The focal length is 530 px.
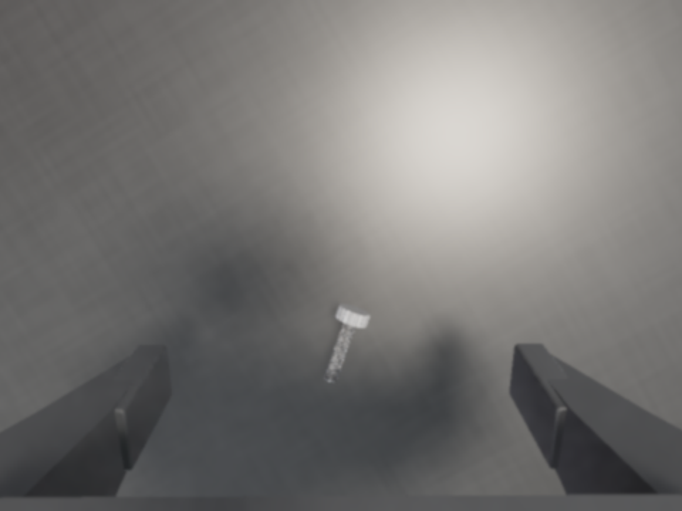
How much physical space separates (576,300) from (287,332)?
12.9 centimetres

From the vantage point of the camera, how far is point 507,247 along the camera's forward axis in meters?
0.232

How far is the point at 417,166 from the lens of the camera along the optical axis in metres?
0.230

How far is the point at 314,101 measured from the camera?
0.229 metres

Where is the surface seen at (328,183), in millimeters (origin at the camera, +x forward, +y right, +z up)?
(233, -5, 32)

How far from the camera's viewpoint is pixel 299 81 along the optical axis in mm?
229

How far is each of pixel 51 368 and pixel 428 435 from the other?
0.586 feet

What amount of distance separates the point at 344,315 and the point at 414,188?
6.3cm

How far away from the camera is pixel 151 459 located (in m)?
0.252

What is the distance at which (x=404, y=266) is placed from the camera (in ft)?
0.773

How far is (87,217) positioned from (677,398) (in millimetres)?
277

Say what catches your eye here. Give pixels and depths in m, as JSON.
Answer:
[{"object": "bolt", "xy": [345, 335], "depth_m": 0.231}]

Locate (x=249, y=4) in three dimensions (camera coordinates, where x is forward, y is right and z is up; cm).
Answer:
(22.6, -3.9, 10.7)

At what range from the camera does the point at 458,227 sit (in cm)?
23.2

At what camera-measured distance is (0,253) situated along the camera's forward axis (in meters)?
0.244
